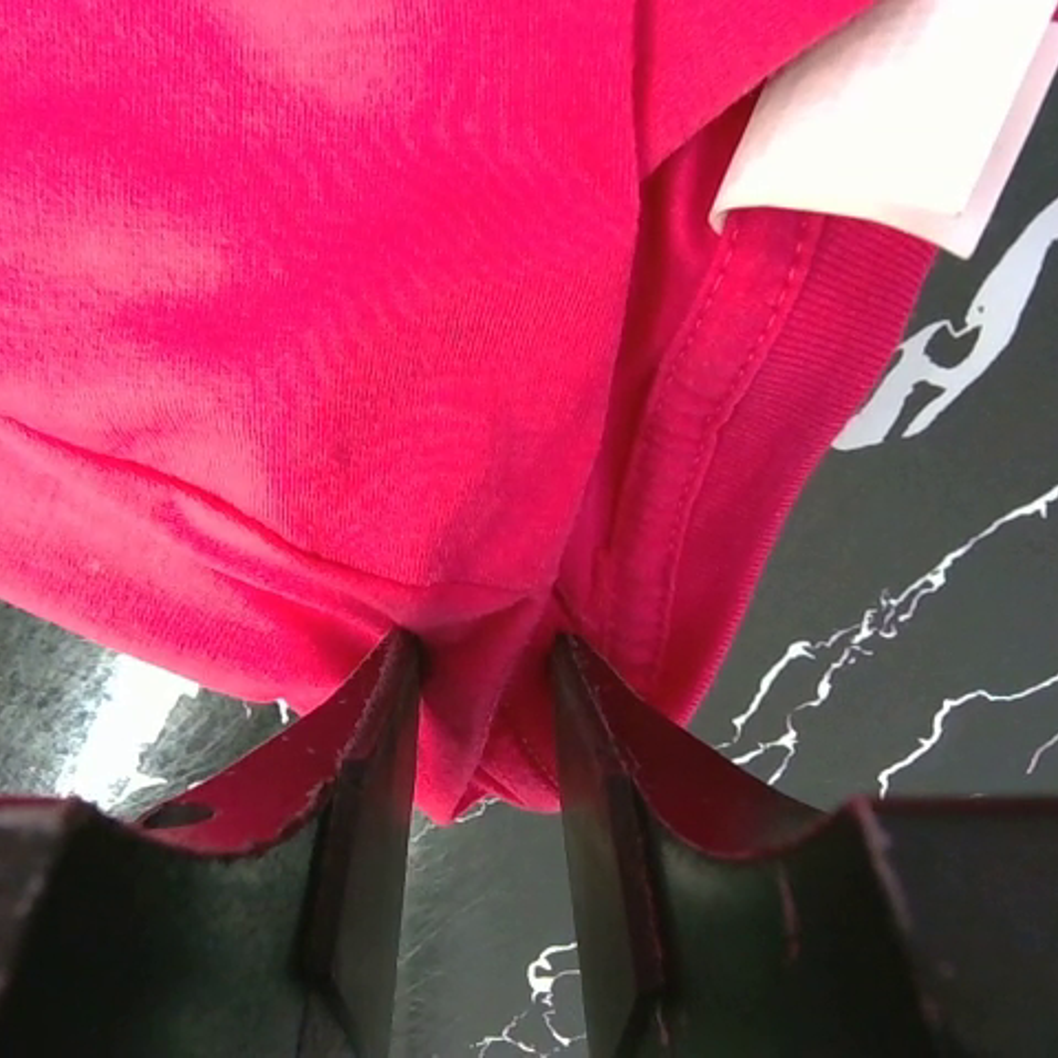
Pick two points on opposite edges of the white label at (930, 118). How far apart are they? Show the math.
Physical size ≈ 2.8 cm
Edge pixels: (761, 98), (1028, 130)
Size in the image = √((1028 − 761)² + (130 − 98)²) = 269 px
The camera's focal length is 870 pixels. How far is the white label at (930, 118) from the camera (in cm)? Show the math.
Distance from the camera = focal length × physical size / size in the image = 870 × 2.8 / 269 = 9.1 cm
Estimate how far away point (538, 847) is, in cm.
18.2
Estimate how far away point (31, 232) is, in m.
0.105
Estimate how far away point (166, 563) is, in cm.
13.5
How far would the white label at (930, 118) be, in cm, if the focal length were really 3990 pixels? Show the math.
Distance from the camera = focal length × physical size / size in the image = 3990 × 2.8 / 269 = 41.5 cm
